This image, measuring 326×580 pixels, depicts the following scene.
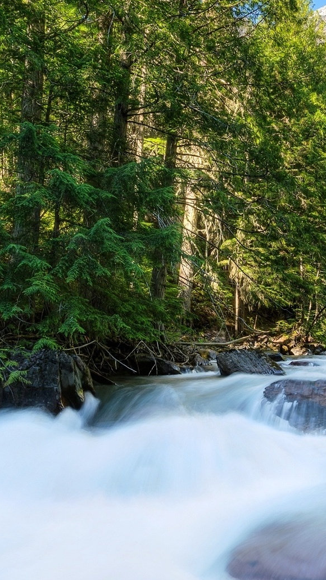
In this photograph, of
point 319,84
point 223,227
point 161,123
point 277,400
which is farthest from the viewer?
point 319,84

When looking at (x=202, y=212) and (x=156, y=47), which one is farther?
(x=202, y=212)

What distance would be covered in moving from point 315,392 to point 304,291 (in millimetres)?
6678

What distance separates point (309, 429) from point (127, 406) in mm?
2418

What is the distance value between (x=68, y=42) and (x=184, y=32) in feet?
6.15

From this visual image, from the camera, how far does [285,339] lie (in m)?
14.3

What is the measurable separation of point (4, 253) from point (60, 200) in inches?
39.9

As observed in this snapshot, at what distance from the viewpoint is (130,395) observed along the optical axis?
644 cm

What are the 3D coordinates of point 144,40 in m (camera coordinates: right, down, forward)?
(-0.29, -3.93, 6.57)

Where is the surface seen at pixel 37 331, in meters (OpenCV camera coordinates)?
(-1.69, 0.56, 5.91)

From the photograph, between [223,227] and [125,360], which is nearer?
[125,360]

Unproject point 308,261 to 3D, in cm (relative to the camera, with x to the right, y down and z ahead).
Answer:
(432, -85, 1269)

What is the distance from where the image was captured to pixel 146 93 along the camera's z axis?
732 cm

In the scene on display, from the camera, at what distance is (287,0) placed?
7.85m

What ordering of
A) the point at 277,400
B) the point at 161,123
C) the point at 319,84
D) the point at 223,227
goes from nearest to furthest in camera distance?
the point at 277,400 < the point at 161,123 < the point at 223,227 < the point at 319,84

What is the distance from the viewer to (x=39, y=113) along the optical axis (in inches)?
255

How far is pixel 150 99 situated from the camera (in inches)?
288

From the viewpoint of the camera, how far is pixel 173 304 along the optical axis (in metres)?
7.76

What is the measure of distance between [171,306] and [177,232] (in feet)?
6.95

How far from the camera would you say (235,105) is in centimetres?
1016

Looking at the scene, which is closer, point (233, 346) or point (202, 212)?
point (202, 212)

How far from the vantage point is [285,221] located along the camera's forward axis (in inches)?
309

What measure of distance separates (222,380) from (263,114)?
5.17m
